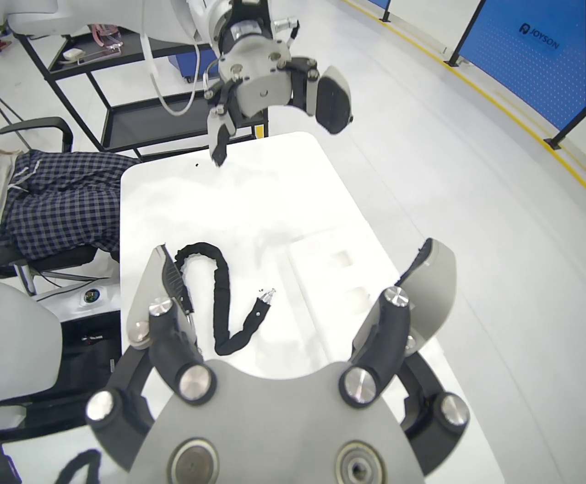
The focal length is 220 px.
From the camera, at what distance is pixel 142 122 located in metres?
1.05

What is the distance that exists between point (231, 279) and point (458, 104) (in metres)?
2.67

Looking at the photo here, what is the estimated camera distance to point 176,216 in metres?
0.55

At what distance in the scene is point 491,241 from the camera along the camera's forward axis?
1.25 metres

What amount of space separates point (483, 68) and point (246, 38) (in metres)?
3.36

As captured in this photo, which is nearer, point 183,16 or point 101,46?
point 183,16

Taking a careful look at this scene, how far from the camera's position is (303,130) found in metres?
1.65

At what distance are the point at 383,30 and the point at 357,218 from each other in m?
3.67

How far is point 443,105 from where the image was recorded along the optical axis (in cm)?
193.5

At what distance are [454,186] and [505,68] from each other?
184.5cm

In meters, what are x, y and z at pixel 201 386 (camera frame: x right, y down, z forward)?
(-0.021, 0.039, 0.053)

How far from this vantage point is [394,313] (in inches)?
2.99

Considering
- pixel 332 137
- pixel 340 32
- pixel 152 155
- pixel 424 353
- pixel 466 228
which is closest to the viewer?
pixel 424 353

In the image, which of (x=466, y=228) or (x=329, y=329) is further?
(x=466, y=228)

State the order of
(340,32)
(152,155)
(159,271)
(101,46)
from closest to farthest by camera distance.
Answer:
(159,271)
(101,46)
(152,155)
(340,32)

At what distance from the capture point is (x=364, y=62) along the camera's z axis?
2246 millimetres

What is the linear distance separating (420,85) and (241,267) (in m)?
2.67

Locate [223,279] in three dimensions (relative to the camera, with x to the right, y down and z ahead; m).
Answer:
(-0.134, 0.102, 0.464)

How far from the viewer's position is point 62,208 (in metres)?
0.59

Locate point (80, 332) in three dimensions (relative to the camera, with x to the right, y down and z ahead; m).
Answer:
(-0.669, 0.329, 0.664)

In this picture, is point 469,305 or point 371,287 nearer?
point 371,287

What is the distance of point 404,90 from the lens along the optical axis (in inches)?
79.35

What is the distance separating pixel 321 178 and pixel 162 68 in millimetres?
2319
